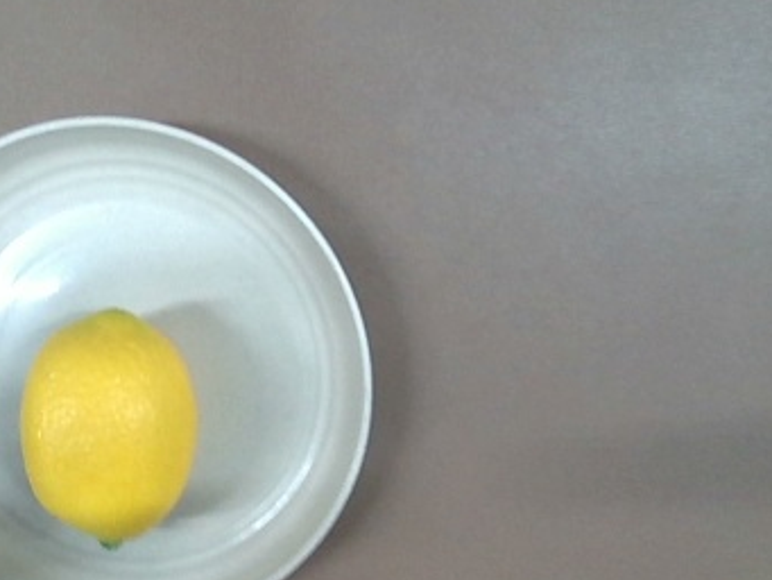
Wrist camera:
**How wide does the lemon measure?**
Best guess: 6.4 cm.

